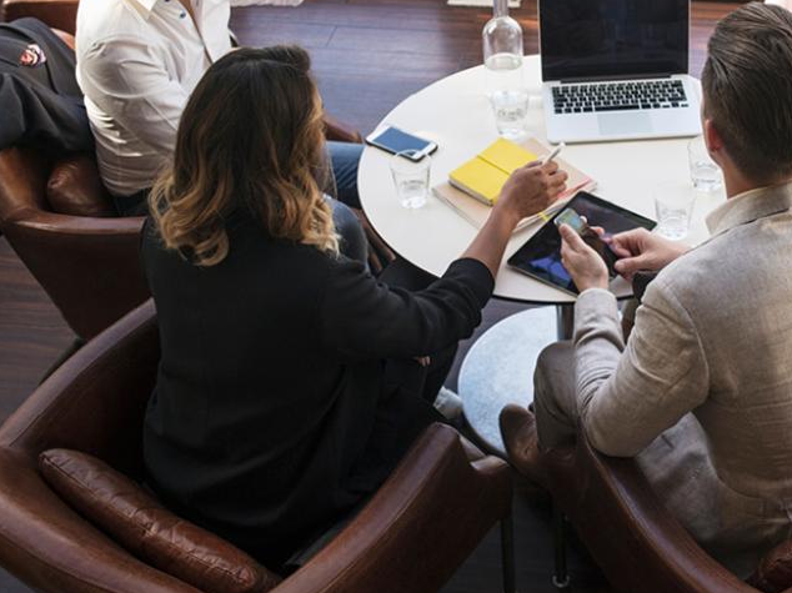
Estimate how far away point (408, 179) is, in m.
2.346
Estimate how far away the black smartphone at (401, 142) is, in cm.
250.8
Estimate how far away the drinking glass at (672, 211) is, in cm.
223.4
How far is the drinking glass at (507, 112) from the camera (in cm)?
255.7
